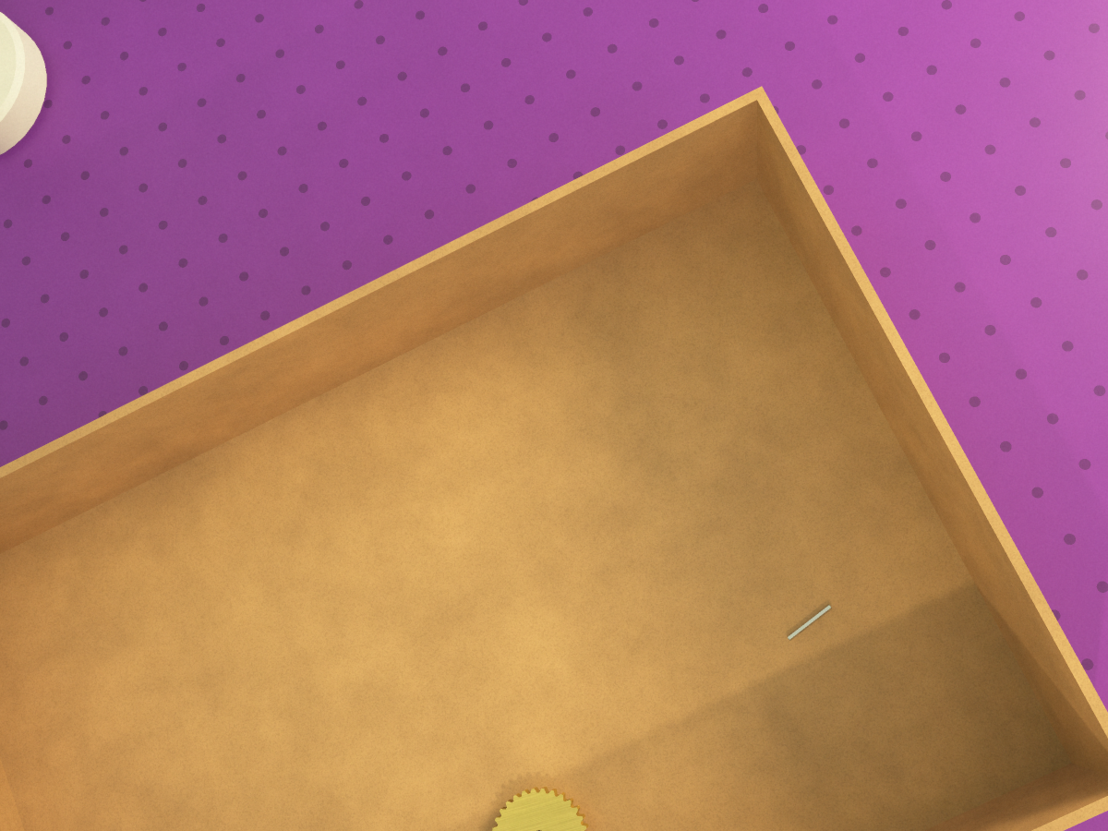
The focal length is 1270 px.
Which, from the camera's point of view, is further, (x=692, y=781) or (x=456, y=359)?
(x=456, y=359)

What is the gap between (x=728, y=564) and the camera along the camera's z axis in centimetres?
75.3

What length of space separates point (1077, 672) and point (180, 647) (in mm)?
521

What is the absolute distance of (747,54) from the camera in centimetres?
81.3

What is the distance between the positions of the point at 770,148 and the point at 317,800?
1.536 ft

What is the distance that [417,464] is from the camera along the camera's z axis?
2.604 ft

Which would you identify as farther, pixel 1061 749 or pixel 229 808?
pixel 229 808

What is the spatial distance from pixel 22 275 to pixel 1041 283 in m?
0.663

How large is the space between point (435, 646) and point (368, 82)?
0.377 metres

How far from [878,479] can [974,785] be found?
0.179 m

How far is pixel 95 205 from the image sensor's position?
865mm

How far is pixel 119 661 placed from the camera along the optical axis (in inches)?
31.50

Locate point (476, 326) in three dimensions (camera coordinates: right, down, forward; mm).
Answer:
(-49, -57, 804)

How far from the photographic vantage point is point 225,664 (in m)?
0.789

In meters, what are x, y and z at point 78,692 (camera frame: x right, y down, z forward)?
(-0.301, 0.175, 0.800)

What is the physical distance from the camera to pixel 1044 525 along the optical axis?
28.84 inches

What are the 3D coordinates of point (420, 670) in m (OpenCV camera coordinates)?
(-0.081, 0.155, 0.770)

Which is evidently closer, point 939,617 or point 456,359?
point 939,617

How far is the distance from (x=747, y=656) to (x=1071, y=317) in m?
0.278

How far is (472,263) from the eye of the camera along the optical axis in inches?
28.30

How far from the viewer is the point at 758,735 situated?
0.733 metres
